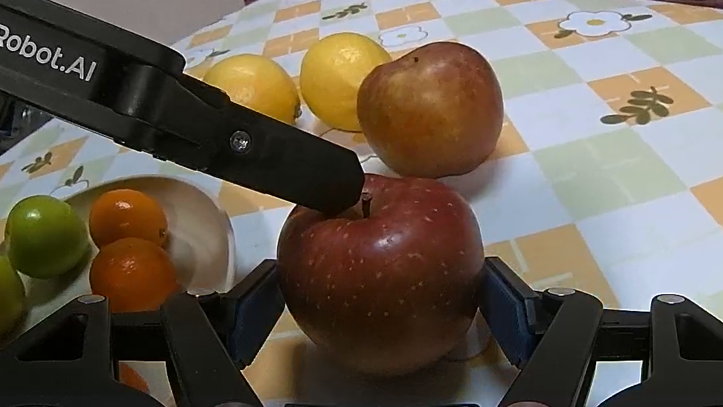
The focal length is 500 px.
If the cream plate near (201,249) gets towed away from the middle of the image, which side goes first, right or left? Left
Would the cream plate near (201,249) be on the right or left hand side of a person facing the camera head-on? Right
